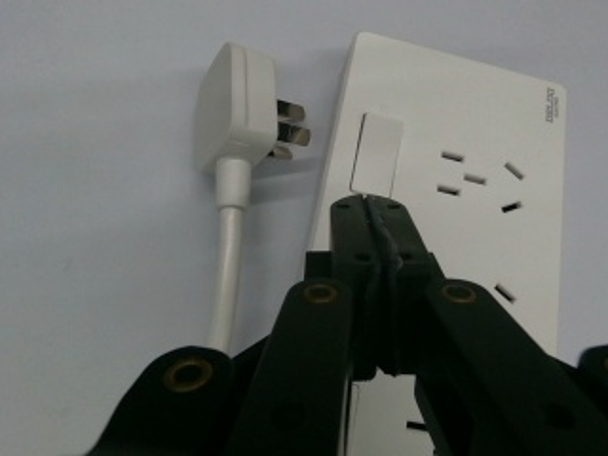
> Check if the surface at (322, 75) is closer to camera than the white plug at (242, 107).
Nope
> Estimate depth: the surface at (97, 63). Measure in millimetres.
Roughly 165 millimetres
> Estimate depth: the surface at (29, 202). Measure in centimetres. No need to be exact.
Roughly 15 centimetres
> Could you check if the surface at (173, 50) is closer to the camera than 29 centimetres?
Yep
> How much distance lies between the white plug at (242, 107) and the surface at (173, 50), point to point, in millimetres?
Roughly 64 millimetres
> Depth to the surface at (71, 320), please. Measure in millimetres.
Roughly 143 millimetres
